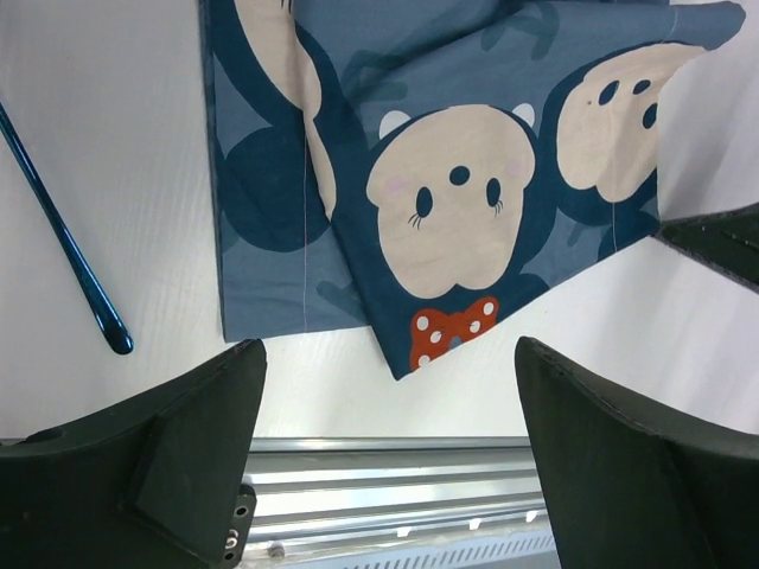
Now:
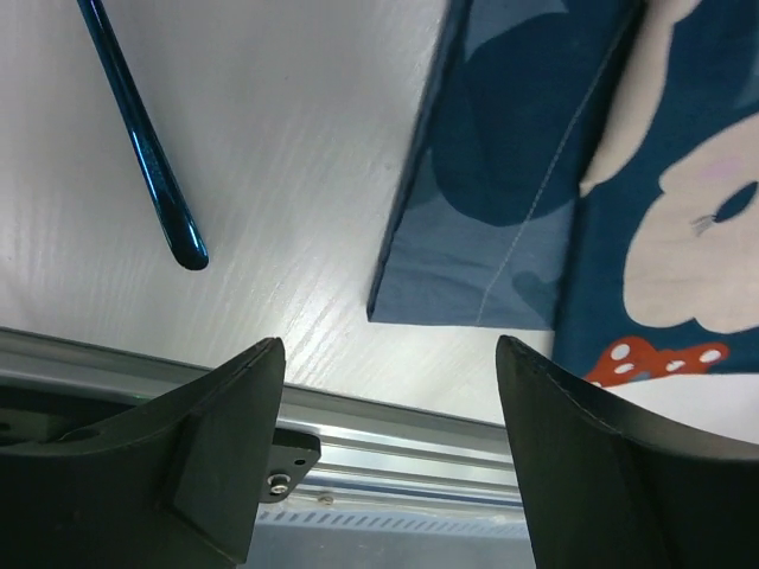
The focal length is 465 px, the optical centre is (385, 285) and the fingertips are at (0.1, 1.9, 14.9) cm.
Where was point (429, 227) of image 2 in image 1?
[242, 261]
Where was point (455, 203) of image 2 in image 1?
[252, 241]
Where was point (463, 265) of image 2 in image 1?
[278, 286]
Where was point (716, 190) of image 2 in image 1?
[406, 197]
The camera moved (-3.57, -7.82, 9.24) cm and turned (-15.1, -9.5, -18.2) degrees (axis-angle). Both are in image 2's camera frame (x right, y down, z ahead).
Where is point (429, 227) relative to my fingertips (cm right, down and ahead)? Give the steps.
In image 1: (242, 261)
Lens distortion: small
With the camera's turn undone = (242, 261) rotated by (15.1, 9.5, 18.2) degrees = (351, 105)
Parallax in y = 105 − 227 = -122 px
Pixels from centre = 105 − 285 = -180 px
Depth = (focal length × move down − pixels from centre × move ahead) / parallax = (465 × (-7.82) − (-180) × 9.24) / (-122) = (-3636.3 − (-1663.2)) / (-122) = -1973.1 / (-122) = 16.2 cm
Right of the camera = (x − centre x) × depth / focal length = (429 − 385) × 16.2 / 465 = 1.5 cm
Down from the camera = (y − centre y) × depth / focal length = (227 − 285) × 16.2 / 465 = -2.0 cm
Offset = (right, down, depth) − fingertips = (1.5, -2.0, 16.2) − (0.1, 1.9, 14.9) = (1.4, -3.9, 1.3) cm
Would closing now pinch that exact spot? no
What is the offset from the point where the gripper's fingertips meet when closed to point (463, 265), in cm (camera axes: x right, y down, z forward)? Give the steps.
In image 1: (278, 286)
Lens distortion: small
With the camera's turn undone = (278, 286) rotated by (15.1, 9.5, 18.2) degrees = (378, 141)
Parallax in y = 141 − 265 = -124 px
Pixels from centre = 141 − 285 = -144 px
Depth = (focal length × move down − pixels from centre × move ahead) / parallax = (465 × (-7.82) − (-144) × 9.24) / (-124) = (-3636.3 − (-1330.56)) / (-124) = -2305.74 / (-124) = 18.6 cm
Right of the camera = (x − centre x) × depth / focal length = (463 − 385) × 18.6 / 465 = 3.1 cm
Down from the camera = (y − centre y) × depth / focal length = (265 − 285) × 18.6 / 465 = -0.8 cm
Offset = (right, down, depth) − fingertips = (3.1, -0.8, 18.6) − (0.1, 1.9, 14.9) = (3.0, -2.7, 3.7) cm
Would closing now pinch that exact spot? no
